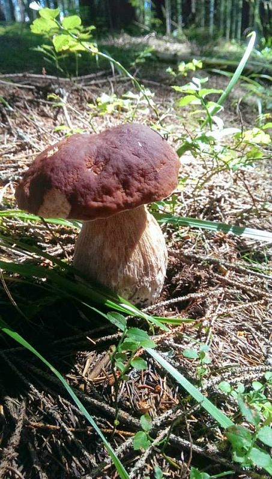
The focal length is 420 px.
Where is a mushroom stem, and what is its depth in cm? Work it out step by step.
Pixel: (124, 254)
Edge pixels: (86, 221), (161, 287)
Size in pixels = √((161 − 86)² + (287 − 221)²) = 100 px
True size ≈ 7.8 cm
Distance = focal length × true size / size in pixels = 420 × 7.8 / 100 = 32.8 cm
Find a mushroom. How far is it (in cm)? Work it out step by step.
Pixel: (109, 204)
Edge pixels: (78, 134), (151, 303)
Size in pixels = √((151 − 78)² + (303 − 134)²) = 184 px
True size ≈ 12.5 cm
Distance = focal length × true size / size in pixels = 420 × 12.5 / 184 = 28.5 cm
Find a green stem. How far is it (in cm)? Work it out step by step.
Pixel: (233, 77)
Edge pixels: (201, 129), (255, 33)
Size in pixels = √((255 − 201)² + (129 − 33)²) = 110 px
True size ≈ 10.5 cm
Distance = focal length × true size / size in pixels = 420 × 10.5 / 110 = 40.1 cm
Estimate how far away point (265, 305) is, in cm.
34.9
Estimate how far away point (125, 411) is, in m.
0.274
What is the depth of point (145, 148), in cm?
28.5
